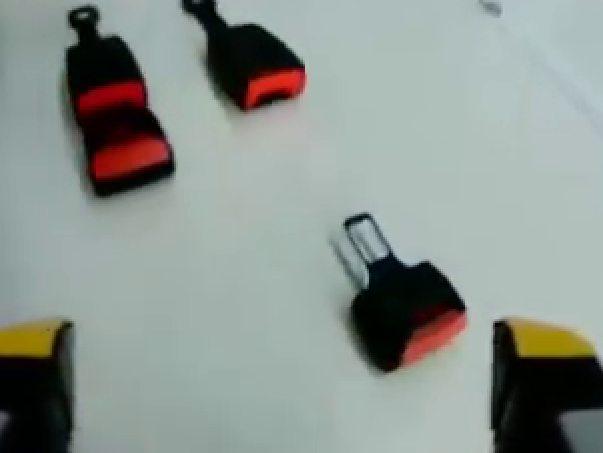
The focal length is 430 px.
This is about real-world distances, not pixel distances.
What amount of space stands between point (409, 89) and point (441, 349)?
21.3 centimetres

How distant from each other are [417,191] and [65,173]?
0.748 feet

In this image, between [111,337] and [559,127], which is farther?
[559,127]

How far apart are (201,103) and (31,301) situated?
0.569 feet

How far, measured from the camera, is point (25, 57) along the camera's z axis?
0.267 meters

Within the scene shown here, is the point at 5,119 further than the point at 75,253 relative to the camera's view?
Yes

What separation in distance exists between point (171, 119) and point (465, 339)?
0.765ft

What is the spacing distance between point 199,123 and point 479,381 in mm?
241

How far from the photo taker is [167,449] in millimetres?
173

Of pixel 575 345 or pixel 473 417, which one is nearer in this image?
pixel 575 345

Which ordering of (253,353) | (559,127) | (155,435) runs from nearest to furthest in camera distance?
(155,435), (253,353), (559,127)

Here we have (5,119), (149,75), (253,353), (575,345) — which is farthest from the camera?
(149,75)

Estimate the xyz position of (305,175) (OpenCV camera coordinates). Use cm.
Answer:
(0.3, -3.2, 26.7)

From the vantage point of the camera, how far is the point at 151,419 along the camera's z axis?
0.586 feet

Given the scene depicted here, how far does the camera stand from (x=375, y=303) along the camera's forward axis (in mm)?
209

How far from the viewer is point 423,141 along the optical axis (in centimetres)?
30.5

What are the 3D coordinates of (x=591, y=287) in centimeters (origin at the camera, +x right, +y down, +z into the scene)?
(22.3, 5.8, 26.9)

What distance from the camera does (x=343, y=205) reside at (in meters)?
0.261

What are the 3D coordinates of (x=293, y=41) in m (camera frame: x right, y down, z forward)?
(-0.005, -0.156, 0.334)

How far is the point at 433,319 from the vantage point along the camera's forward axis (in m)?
0.200

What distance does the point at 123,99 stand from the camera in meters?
0.236

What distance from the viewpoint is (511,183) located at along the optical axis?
303mm

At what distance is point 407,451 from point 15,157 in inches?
11.34
